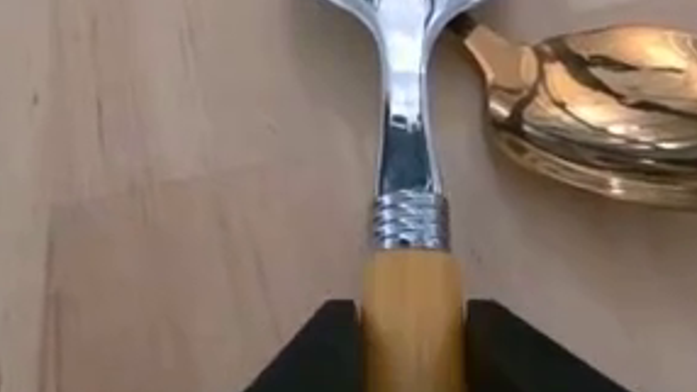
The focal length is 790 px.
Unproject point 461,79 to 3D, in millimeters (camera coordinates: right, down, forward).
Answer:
(18, -18, 124)

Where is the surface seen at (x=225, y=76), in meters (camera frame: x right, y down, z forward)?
(-0.020, -0.019, 0.129)

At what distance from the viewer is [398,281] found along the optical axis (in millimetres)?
98

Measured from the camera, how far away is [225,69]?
13.0cm

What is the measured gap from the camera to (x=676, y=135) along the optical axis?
109mm

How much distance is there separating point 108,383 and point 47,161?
0.038 metres

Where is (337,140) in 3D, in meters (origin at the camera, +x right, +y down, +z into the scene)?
(-0.002, -0.009, 0.123)

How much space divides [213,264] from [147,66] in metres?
0.038

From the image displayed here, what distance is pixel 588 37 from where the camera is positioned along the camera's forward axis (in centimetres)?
11.9

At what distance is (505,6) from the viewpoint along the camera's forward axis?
0.132 m

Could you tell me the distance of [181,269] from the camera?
11.4cm

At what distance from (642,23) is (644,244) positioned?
0.130ft

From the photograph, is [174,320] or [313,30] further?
[313,30]

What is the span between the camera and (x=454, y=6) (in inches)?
4.69

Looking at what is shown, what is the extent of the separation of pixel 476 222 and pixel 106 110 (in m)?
0.062

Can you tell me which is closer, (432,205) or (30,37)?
(432,205)

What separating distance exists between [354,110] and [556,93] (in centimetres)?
3.1

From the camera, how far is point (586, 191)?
0.117m

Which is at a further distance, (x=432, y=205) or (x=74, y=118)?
(x=74, y=118)

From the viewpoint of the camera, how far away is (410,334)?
9.4 cm

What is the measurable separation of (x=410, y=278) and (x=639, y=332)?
0.034 metres
